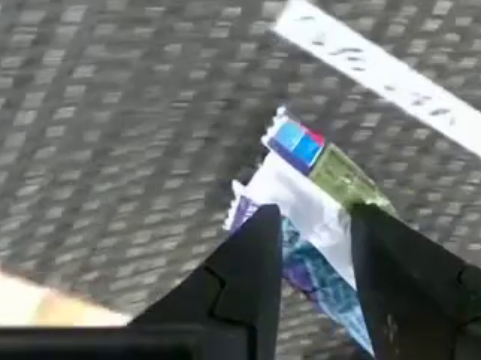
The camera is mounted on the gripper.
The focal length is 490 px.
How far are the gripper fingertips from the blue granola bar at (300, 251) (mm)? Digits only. 12
